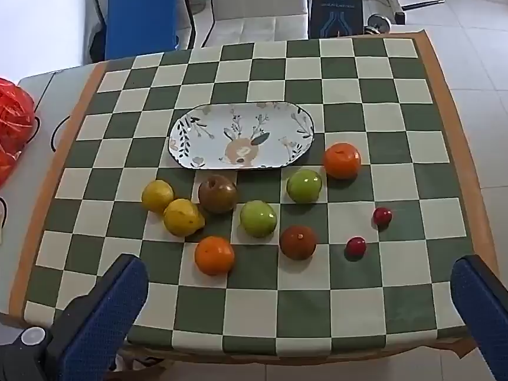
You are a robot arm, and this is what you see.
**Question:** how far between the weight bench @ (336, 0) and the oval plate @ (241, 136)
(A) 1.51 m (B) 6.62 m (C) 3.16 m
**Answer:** (A)

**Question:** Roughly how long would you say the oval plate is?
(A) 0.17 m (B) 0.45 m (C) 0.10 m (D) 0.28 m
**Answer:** (D)

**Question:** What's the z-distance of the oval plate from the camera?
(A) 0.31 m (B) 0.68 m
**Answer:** (B)

